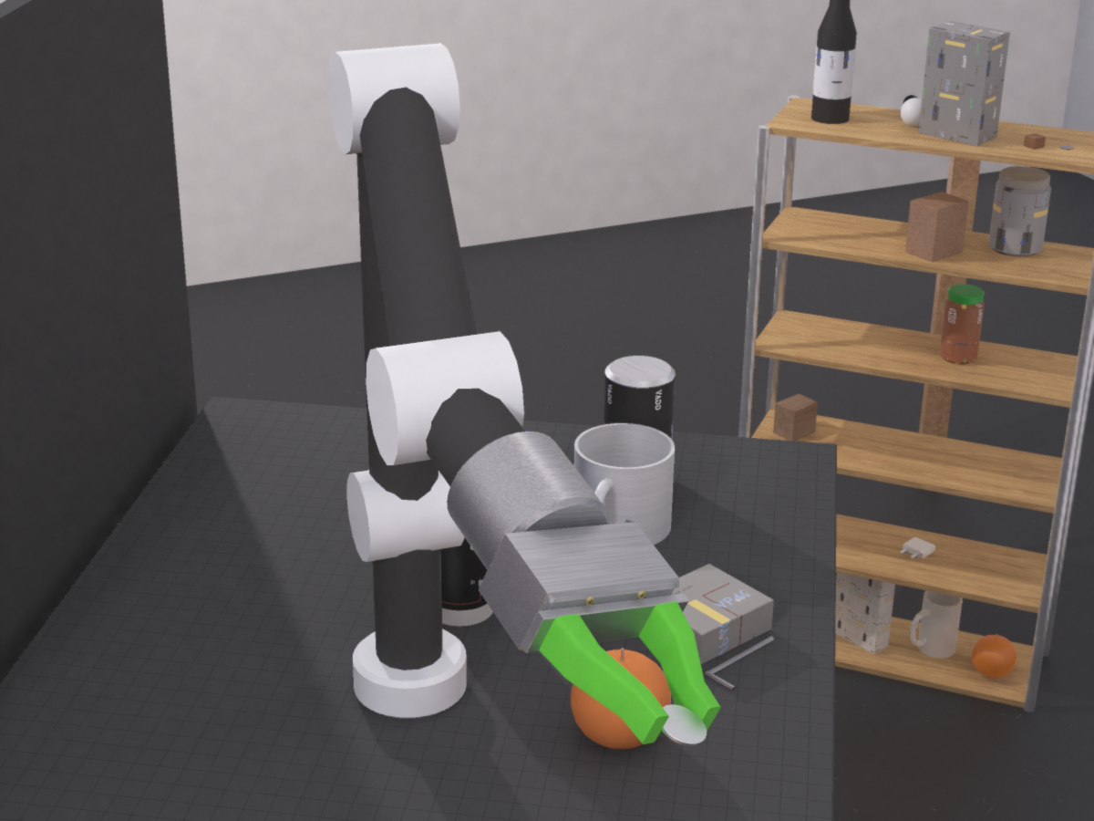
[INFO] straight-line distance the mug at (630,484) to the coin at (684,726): 0.7 m
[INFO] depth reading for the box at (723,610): 1.5 m
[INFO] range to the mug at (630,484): 1.6 m
